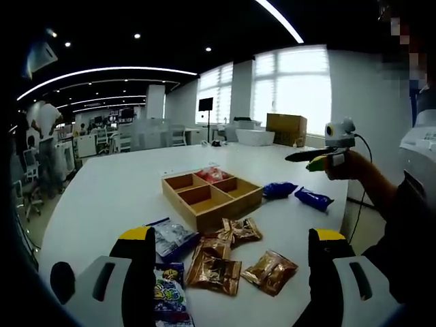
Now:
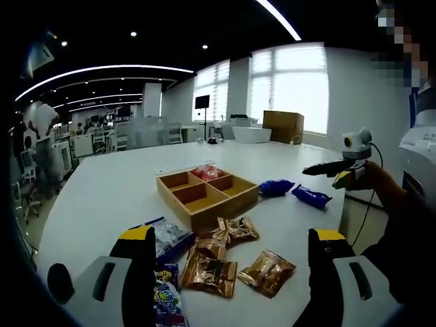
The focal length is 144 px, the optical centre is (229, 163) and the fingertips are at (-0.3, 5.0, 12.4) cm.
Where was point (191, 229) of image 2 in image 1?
[196, 229]
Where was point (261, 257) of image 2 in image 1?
[265, 257]
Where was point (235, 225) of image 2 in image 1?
[239, 226]
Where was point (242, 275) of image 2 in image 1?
[246, 274]
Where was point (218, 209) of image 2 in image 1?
[223, 210]
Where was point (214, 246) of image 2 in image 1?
[219, 246]
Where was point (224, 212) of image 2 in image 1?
[229, 213]
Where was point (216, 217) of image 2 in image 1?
[221, 218]
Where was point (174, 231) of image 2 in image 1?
[180, 231]
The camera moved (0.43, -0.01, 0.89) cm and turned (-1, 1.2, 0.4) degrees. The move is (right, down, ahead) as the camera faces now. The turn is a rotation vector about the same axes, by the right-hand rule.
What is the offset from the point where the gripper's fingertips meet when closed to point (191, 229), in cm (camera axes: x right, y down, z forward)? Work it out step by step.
Same point in image 1: (196, 229)
Lens distortion: small
Corrected for the turn = (196, 229) rotated by (1, -1.2, -0.4) degrees = (194, 227)
Shift in x = 194 - 191 = 3 px, too small to triangulate
Estimated depth ≈ 24.2 cm
Right of the camera ≈ -7.2 cm
Down from the camera ≈ 12.3 cm
From the fingertips = (right, down, depth) - fingertips = (-7.2, 12.3, 24.2) - (-0.3, 5.0, 12.4) = (-6.9, 7.3, 11.8) cm
Would the fingertips close on that exact spot? no
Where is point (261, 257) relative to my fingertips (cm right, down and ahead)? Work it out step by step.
Same point in image 1: (265, 257)
Lens distortion: too large to triangulate
Estimated depth ≈ 18.3 cm
Right of the camera ≈ 5.0 cm
Down from the camera ≈ 14.6 cm
From the fingertips = (right, down, depth) - fingertips = (5.0, 14.6, 18.3) - (-0.3, 5.0, 12.4) = (5.3, 9.6, 5.9) cm
Would the fingertips close on that exact spot? no
